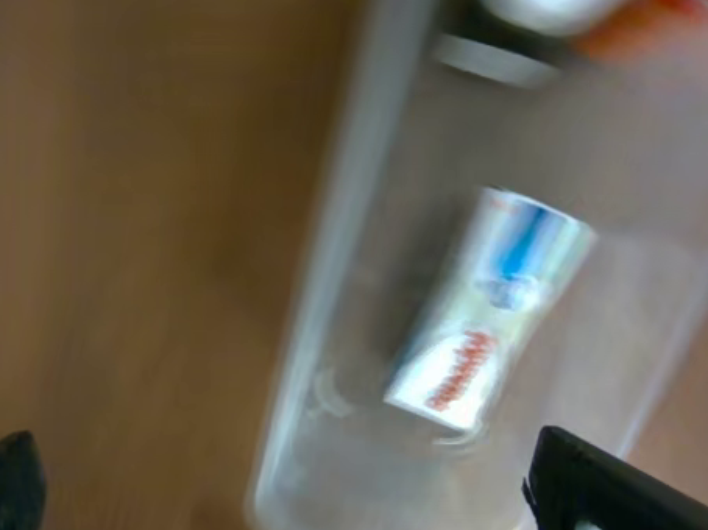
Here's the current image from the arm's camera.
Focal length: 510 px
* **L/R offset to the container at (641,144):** 6.9 inches right
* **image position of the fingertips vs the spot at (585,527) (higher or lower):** Higher
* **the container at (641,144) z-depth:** 9.9 inches
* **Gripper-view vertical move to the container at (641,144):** Up
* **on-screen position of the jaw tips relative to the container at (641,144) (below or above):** Below
